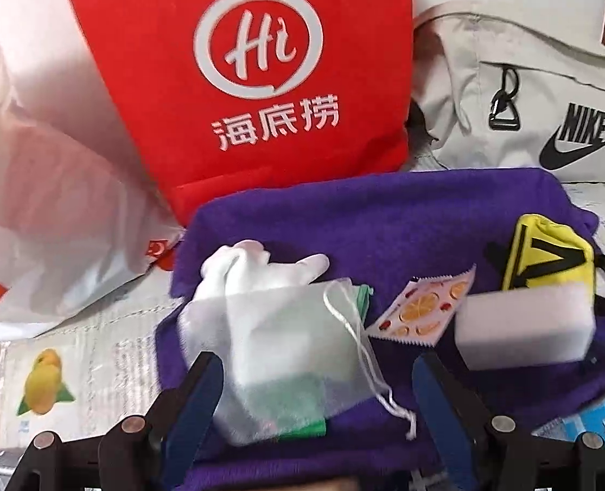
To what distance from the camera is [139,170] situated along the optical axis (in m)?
0.280

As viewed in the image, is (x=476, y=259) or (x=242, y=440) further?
(x=476, y=259)

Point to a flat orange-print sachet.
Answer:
(424, 312)

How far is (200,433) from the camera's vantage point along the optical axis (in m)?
0.083

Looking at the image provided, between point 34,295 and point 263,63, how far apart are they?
0.242 meters

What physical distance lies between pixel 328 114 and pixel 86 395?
0.298 m

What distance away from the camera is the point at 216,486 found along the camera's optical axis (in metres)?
0.122

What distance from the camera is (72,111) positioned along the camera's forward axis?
282mm

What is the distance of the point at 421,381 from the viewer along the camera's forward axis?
0.101 m

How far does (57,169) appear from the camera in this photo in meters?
0.192

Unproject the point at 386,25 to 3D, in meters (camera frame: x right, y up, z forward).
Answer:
(0.057, 0.159, 0.195)

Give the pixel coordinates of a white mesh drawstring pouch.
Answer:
(280,356)

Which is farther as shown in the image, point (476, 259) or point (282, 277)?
point (476, 259)

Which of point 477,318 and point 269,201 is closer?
point 477,318

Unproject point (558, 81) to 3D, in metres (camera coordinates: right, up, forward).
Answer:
(0.244, 0.168, 0.223)

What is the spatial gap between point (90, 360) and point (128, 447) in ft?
0.750

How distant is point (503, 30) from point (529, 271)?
0.718 feet

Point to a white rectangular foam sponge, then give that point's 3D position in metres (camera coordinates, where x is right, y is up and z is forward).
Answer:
[524,329], at (0.117, -0.042, 0.143)

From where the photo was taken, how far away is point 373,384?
0.613 feet

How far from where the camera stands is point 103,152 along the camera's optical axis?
0.882ft

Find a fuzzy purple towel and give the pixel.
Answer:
(405,226)

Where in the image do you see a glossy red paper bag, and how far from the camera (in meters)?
(237, 52), 0.195 meters
